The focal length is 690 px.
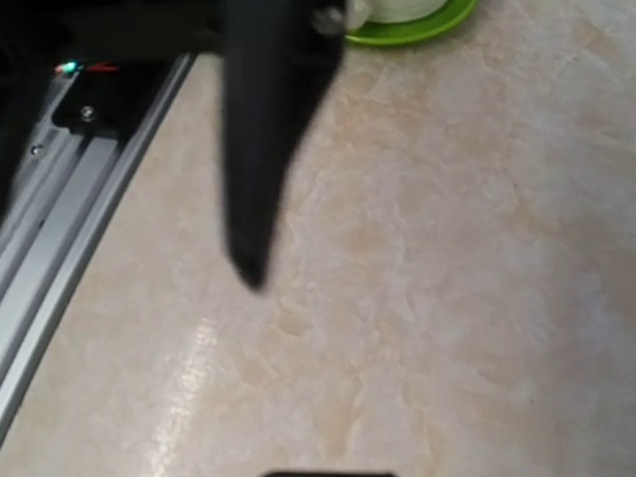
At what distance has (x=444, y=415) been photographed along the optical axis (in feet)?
1.168

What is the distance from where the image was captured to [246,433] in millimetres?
359

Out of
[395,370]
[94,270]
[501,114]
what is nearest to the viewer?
[395,370]

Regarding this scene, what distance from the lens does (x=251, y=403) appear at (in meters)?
0.368

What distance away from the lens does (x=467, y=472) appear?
337 mm

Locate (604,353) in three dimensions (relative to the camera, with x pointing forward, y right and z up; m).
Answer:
(0.368, 0.160, -0.063)

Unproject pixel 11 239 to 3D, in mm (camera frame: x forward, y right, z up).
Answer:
(446, -209, 0)

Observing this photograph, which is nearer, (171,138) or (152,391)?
(152,391)

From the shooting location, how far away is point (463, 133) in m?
0.468

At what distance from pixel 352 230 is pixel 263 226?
1.083 ft

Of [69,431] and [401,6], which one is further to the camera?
[401,6]

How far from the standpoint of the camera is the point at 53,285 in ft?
1.381

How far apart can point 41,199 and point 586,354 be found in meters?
0.369

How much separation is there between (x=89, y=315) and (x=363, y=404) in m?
0.176

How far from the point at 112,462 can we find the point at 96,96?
0.924 feet

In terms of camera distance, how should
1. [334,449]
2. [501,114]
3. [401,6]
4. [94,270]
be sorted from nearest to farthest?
[334,449] → [94,270] → [501,114] → [401,6]

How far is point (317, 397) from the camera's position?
14.48 inches

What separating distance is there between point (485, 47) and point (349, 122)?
129 millimetres

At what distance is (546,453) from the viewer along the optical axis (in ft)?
1.113

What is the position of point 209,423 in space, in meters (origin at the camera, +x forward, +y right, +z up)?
(0.363, -0.059, -0.100)

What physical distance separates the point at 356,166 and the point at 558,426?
0.210m

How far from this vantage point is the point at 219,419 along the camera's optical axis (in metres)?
0.364

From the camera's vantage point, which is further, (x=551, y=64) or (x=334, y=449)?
(x=551, y=64)
